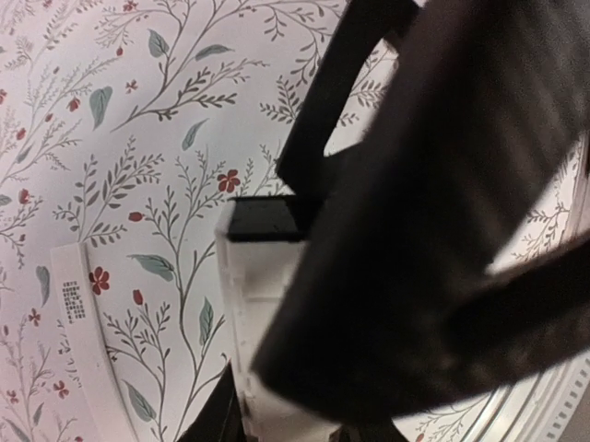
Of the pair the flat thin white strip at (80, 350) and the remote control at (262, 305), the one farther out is the flat thin white strip.
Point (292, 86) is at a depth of 19.4 centimeters.
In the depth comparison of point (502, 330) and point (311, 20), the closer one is point (502, 330).
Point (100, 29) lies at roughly 19.3 centimeters from the camera.
